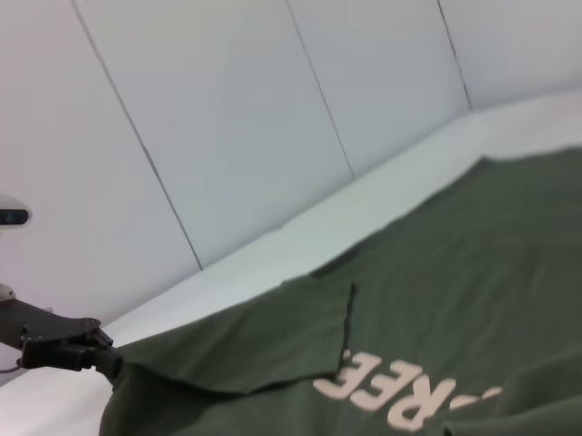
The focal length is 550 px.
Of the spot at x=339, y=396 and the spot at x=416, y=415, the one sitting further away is the spot at x=339, y=396.
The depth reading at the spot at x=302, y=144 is 108 centimetres.
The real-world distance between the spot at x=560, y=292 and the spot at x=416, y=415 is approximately 17 centimetres.
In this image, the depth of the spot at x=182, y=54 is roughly 95 centimetres.
